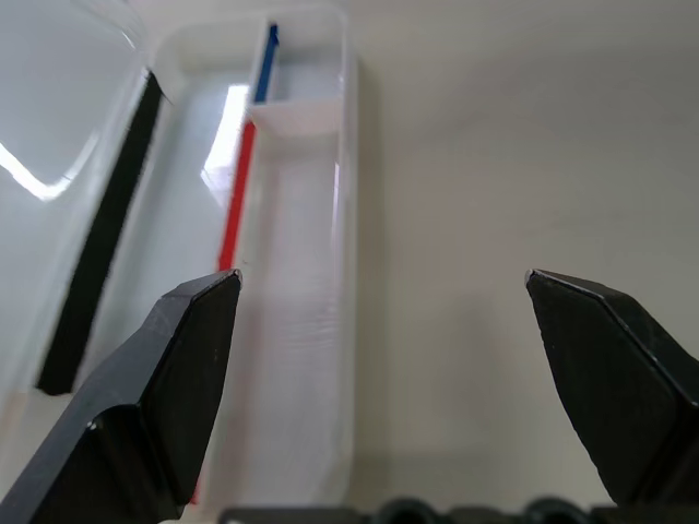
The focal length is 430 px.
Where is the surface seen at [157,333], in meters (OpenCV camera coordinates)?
(-0.031, 0.011, 0.069)

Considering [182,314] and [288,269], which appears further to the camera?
[288,269]

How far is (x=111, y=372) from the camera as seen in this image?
6.3cm

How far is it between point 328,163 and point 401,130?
2.8 cm

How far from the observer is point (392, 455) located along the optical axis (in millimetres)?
95

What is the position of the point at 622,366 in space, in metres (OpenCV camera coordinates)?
(0.045, 0.017, 0.071)

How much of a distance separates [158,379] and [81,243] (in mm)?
97

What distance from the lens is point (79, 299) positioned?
13.0 cm

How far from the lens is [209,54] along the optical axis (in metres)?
0.185

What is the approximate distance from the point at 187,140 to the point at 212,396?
116mm

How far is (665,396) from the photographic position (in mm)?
62

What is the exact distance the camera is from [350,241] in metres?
0.135

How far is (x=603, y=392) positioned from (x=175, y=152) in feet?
0.507

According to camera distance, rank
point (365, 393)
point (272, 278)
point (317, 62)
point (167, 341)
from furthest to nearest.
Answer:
point (317, 62), point (272, 278), point (365, 393), point (167, 341)

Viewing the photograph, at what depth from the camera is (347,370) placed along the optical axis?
0.112m

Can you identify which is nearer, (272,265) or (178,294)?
(178,294)

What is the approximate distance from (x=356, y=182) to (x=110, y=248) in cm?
8.4

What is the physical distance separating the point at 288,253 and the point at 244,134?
0.165ft

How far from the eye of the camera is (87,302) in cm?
13.1

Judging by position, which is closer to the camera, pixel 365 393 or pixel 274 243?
pixel 365 393

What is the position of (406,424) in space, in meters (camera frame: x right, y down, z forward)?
(0.013, 0.037, 0.099)

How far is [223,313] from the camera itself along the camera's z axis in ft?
0.297

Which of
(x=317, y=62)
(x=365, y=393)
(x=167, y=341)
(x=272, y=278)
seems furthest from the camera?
(x=317, y=62)
